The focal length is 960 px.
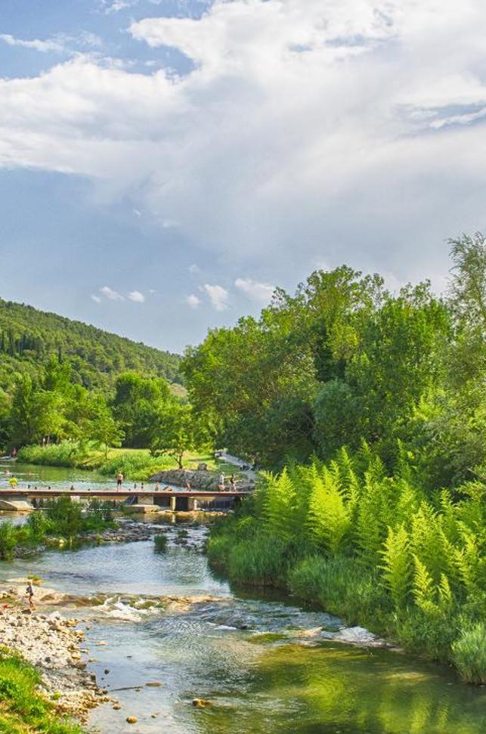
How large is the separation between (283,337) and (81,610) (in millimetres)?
33217

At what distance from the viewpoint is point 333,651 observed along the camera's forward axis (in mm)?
28036

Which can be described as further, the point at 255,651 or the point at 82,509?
the point at 82,509

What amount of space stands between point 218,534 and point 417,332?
14799mm

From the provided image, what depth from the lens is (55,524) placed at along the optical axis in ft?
179

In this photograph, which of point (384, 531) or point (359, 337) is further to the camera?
point (359, 337)

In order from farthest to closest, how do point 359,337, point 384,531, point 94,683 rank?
point 359,337
point 384,531
point 94,683

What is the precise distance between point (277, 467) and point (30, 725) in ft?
131

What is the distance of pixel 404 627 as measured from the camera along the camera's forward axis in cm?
2840

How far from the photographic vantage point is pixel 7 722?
56.4 feet

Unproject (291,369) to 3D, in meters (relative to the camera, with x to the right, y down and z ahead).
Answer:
(3.18, 0.17, 62.77)

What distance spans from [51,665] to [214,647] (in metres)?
5.88

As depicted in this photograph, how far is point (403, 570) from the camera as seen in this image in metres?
29.8

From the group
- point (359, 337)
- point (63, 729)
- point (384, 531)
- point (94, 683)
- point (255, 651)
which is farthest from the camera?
point (359, 337)

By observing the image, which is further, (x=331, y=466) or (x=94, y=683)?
(x=331, y=466)

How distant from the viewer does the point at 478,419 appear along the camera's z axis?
29984 mm

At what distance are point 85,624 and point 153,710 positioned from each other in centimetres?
1051

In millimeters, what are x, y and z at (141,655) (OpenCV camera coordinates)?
(-2789, 8007, 27016)

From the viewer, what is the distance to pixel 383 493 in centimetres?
3642

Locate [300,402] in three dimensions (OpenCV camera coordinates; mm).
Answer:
(3375, 2094, 56238)

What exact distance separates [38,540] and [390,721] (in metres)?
33.5

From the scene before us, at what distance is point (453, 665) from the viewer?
26379 mm

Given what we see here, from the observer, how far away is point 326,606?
34.2 meters
